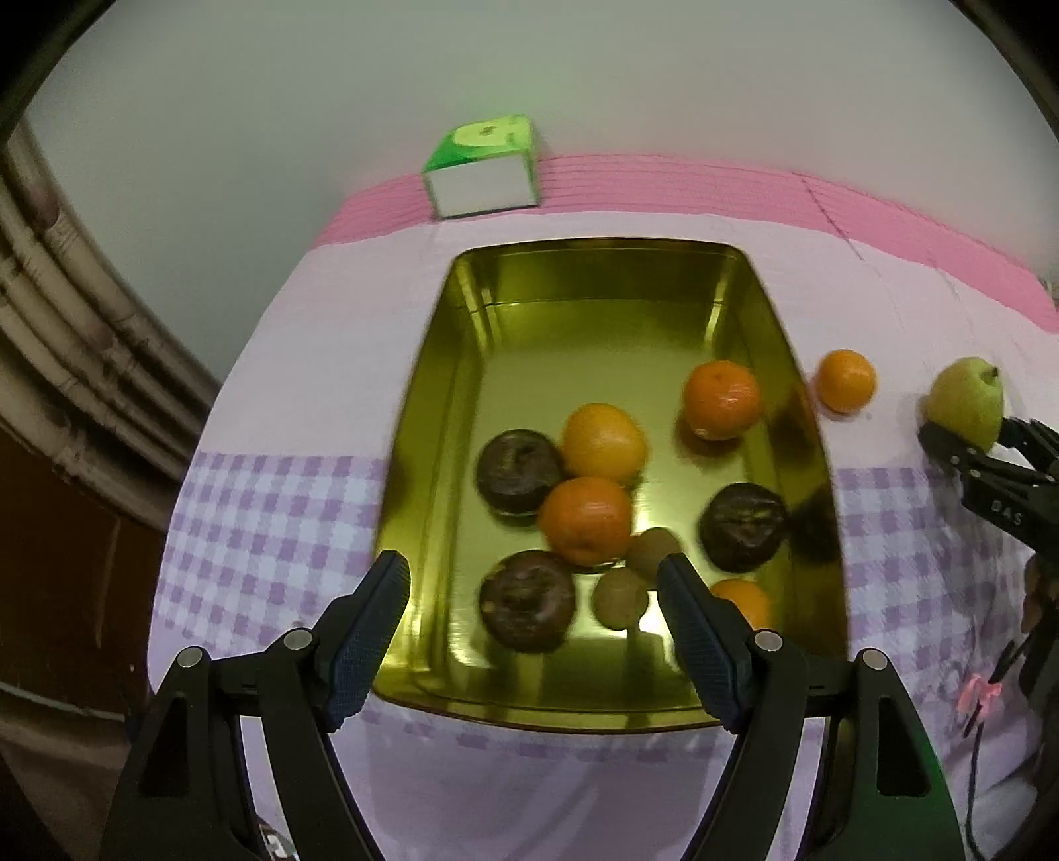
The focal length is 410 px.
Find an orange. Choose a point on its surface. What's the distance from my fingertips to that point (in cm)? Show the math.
Where the fingertips would meet: pixel (529, 554), depth ≈ 13.1 cm
Orange: pixel (586, 518), depth ≈ 14.6 cm
Ahead = object depth - fingertip depth = 14.6 - 13.1 = 1.5 cm
Right of the fingertips ≈ 2.1 cm
Down from the fingertips ≈ -0.9 cm
Total distance = √(ahead² + right² + down²) = √(1.5² + 2.1² + (-0.9)²) = 2.7 cm
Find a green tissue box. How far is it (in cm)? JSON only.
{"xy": [483, 169], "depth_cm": 28.6}
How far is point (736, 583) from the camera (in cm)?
13.4
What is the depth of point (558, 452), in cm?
17.8
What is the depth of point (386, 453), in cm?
21.2
